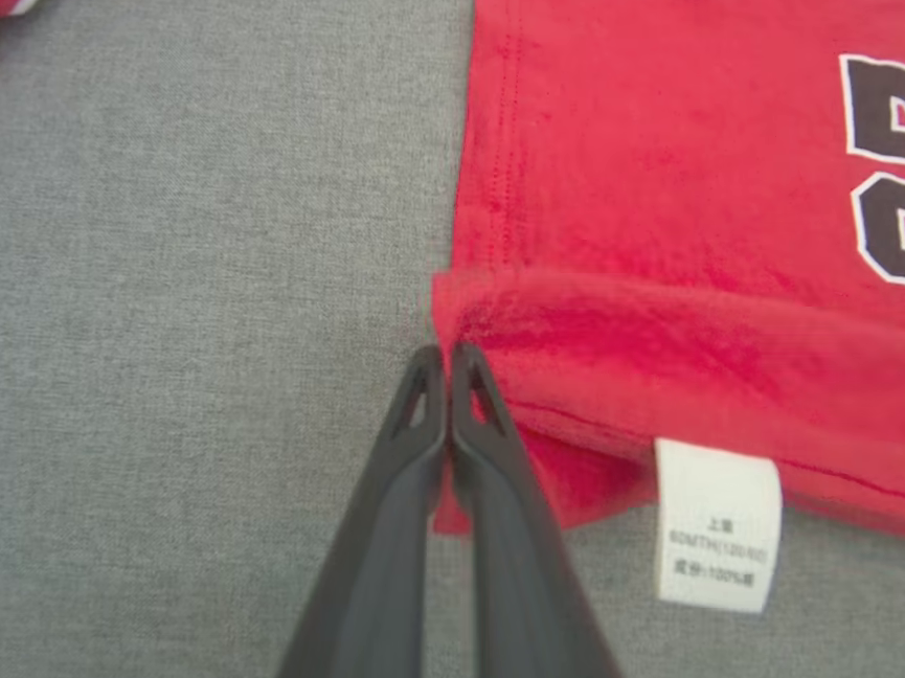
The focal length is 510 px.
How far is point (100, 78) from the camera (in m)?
0.176
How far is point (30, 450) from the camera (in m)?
0.146
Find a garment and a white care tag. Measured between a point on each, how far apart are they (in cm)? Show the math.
Garment: at (773, 273), depth: about 17.4 cm
White care tag: at (717, 482), depth: about 11.0 cm
Difference across the image: about 7.7 cm
Depth difference = 17.4 - 11.0 = 6.4 cm
Straight-line distance = sqrt(difference across the image^2 + depth difference^2) = sqrt(7.7^2 + 6.4^2) = 10.0 cm
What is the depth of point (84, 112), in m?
0.172
